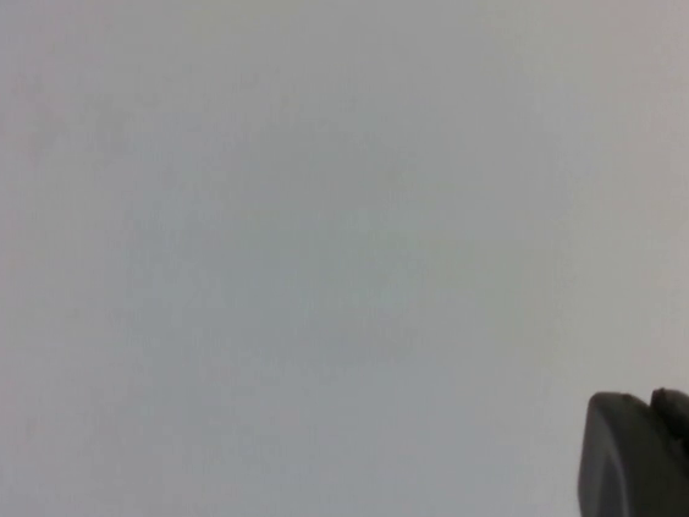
Prompt: farther from camera: pixel (428, 396) or pixel (626, 423)?
Response: Ranking pixel (428, 396) and pixel (626, 423) by depth, the farther comes out as pixel (428, 396).

Prompt: i need the depth for pixel (644, 471)
Response: Pixel (644, 471) appears at a camera distance of 0.087m.

Prompt: Pixel (644, 471) from pixel (673, 485), distance?
Response: Pixel (644, 471) and pixel (673, 485) sit about 0.004m from each other.

Prompt: What's the distance from my viewpoint to pixel (343, 388)?
Response: Pixel (343, 388) is at a depth of 0.437m.

Prompt: Is the separation between pixel (486, 413) and the camera under 0.8m?
Response: Yes.

Prompt: What distance is pixel (673, 485) from the camera at?
Response: The distance between the lens and pixel (673, 485) is 0.084m.

